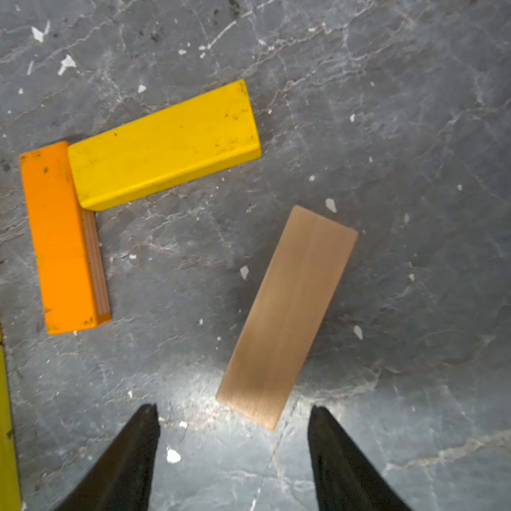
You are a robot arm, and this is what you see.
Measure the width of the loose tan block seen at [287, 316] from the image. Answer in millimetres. 29 millimetres
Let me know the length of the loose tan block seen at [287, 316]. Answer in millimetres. 87 millimetres
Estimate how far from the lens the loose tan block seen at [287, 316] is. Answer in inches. 4.8 inches
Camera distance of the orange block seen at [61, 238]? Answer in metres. 0.140 metres
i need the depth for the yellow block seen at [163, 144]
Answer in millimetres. 129 millimetres
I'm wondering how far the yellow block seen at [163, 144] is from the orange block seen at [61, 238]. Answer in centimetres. 6.6 centimetres
